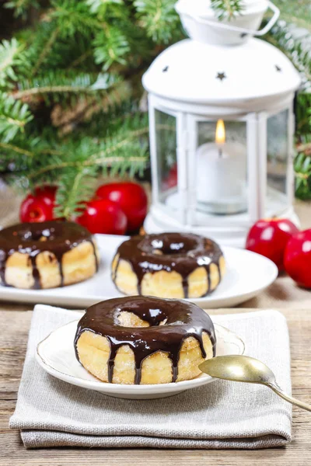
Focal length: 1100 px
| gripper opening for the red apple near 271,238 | 3.9 centimeters |
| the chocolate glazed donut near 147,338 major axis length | 8.8 centimeters |
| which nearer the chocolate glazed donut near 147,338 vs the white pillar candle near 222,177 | the chocolate glazed donut |
